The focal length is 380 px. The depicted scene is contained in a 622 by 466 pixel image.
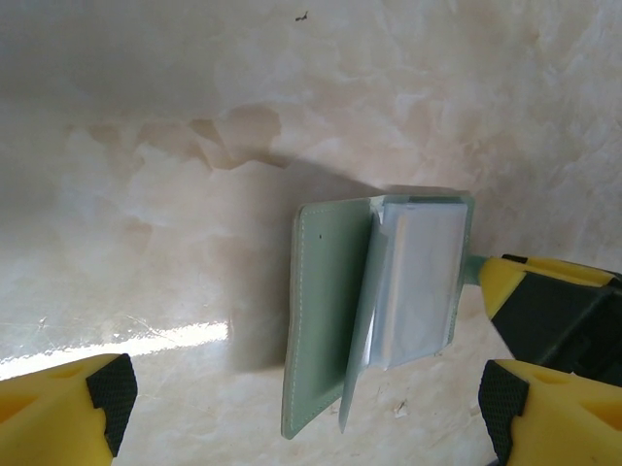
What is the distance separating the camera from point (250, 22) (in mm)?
154

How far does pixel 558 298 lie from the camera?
0.642 feet

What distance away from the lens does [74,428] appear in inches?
2.82

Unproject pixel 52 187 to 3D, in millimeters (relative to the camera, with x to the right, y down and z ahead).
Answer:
(-87, -17, 131)

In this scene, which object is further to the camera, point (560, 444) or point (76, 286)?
point (76, 286)

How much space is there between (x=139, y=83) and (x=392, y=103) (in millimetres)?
124

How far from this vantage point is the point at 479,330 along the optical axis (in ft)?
0.970

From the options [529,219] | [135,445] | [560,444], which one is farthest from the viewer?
[529,219]

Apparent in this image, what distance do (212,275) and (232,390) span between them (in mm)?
62

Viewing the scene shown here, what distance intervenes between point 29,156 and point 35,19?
0.140ft

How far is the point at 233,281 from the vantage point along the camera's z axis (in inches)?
6.91

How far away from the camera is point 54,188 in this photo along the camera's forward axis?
0.131 meters

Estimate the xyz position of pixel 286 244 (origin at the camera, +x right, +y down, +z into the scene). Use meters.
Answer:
(-0.009, 0.004, 0.186)

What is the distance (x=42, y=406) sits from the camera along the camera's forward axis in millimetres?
66

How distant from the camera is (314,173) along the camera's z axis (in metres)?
0.185

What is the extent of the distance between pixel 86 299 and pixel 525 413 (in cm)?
14.5

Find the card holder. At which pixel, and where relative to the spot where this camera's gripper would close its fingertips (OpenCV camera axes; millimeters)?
(326, 321), offset (9, 5, 83)

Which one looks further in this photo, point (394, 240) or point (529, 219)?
point (529, 219)
